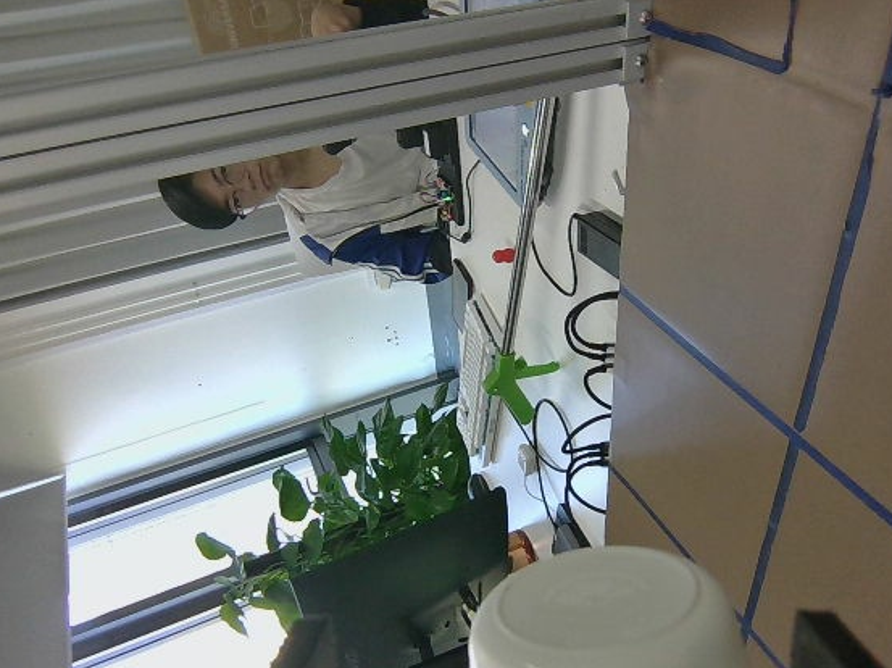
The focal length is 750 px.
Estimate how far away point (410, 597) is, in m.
1.10
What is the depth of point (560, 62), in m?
0.53
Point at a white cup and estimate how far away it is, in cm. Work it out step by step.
Pixel: (605, 646)
Edge pixels: (470, 647), (742, 647)
Size in pixels = 742 − 470 = 272 px
Real size ≈ 5.8 cm
Distance = focal length × real size ÷ size in pixels = 750 × 5.8 ÷ 272 = 16.0 cm
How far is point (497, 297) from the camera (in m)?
1.26
